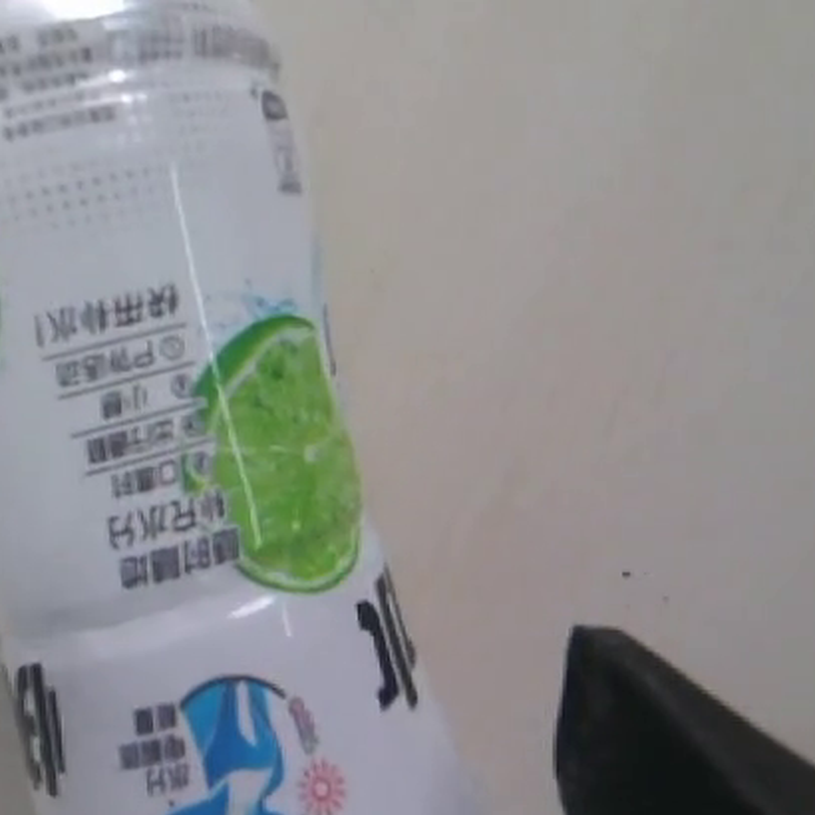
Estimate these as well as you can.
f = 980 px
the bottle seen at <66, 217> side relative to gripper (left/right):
Left.
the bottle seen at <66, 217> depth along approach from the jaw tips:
0.7 in.
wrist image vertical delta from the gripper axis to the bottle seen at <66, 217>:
Up by 2.2 in.
